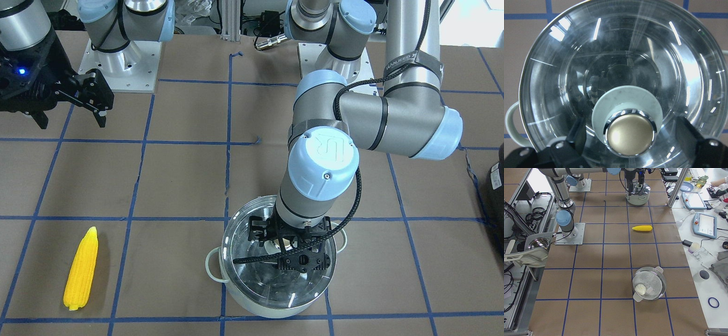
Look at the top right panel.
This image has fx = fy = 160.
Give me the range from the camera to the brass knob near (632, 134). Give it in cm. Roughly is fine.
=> It's about 14 cm away.
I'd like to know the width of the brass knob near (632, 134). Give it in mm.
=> I'd put it at 39 mm.
